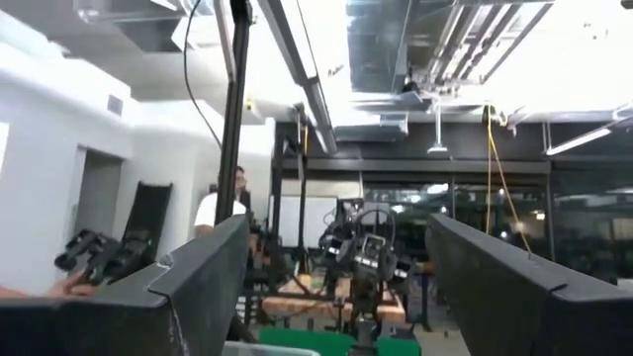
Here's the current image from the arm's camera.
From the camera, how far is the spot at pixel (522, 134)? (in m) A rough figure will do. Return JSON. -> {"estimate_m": 4.83}
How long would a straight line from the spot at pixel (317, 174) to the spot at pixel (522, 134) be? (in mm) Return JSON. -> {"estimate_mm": 3204}
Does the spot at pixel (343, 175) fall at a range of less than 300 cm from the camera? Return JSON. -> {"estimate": false}
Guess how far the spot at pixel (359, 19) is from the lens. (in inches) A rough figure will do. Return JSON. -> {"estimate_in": 95}
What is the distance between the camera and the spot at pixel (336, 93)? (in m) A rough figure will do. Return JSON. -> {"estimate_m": 3.80}
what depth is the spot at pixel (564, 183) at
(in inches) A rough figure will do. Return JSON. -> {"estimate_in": 180}
